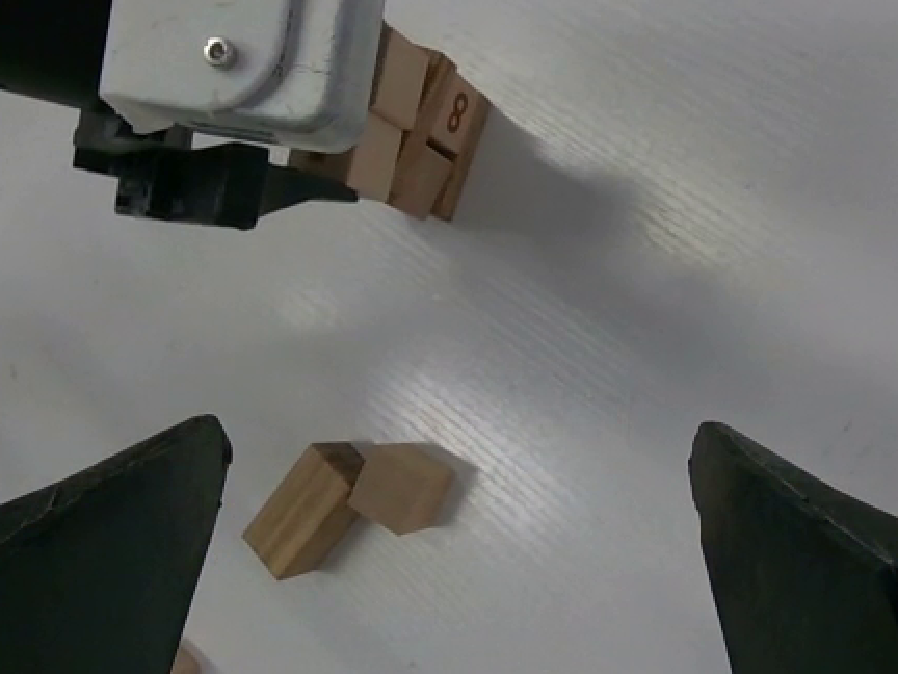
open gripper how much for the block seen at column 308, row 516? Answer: Roughly 37 mm.
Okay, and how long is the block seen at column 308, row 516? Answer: Roughly 66 mm.
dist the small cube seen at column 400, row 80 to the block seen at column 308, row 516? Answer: Roughly 194 mm.
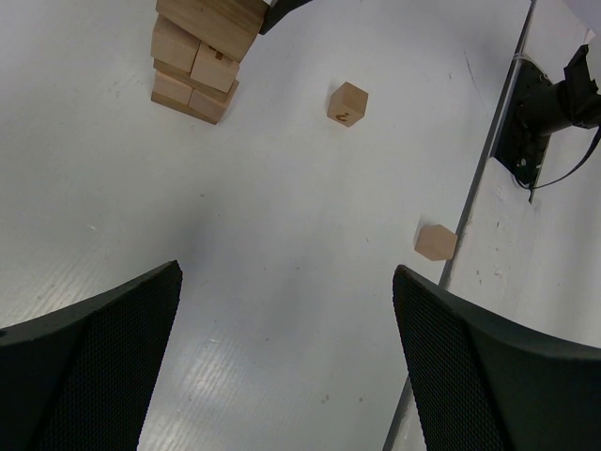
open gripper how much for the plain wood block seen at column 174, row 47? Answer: Roughly 30 mm.
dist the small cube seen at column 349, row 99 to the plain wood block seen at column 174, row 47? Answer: Roughly 188 mm.
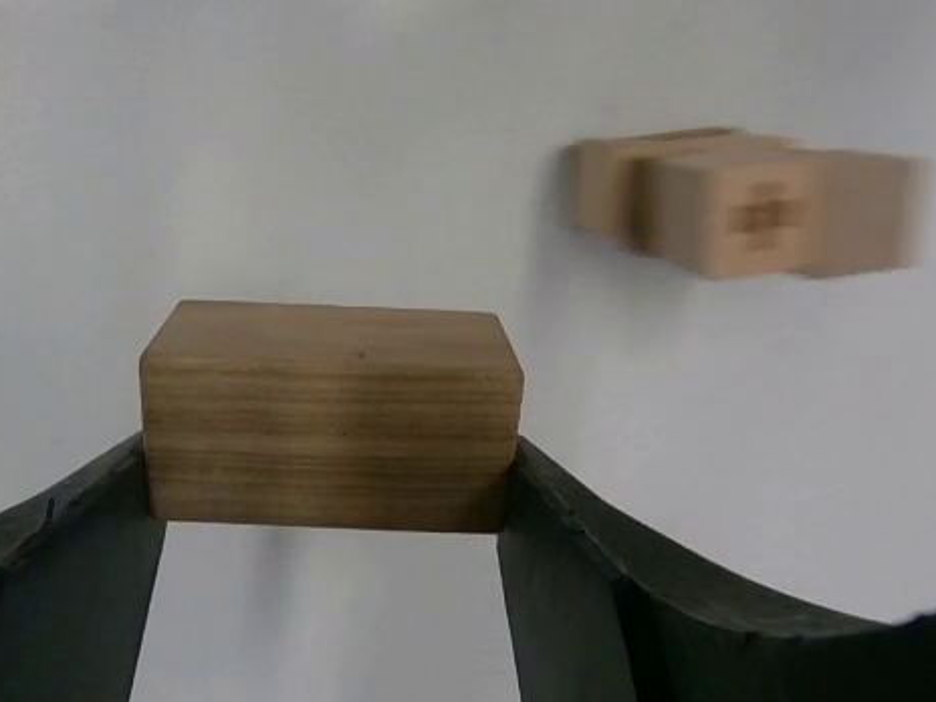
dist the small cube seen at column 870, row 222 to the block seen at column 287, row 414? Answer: Roughly 176 mm.
